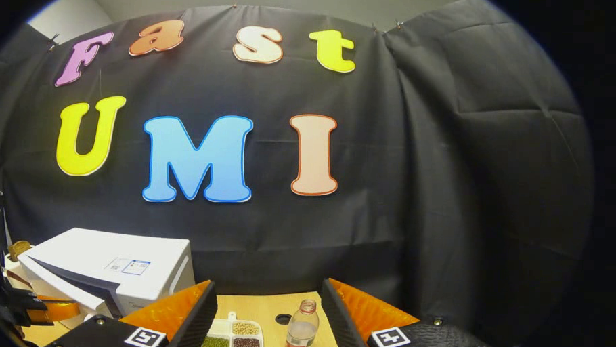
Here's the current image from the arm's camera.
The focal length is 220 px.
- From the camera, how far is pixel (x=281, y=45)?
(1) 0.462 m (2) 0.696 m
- (2)
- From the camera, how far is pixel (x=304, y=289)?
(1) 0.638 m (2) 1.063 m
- (1)
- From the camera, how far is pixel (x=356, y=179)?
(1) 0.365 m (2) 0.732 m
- (2)
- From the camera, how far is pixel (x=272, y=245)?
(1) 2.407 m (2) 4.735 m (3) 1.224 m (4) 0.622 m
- (4)
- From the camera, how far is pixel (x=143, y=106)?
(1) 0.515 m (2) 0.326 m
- (1)
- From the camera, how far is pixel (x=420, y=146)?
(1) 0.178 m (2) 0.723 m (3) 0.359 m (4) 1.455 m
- (2)
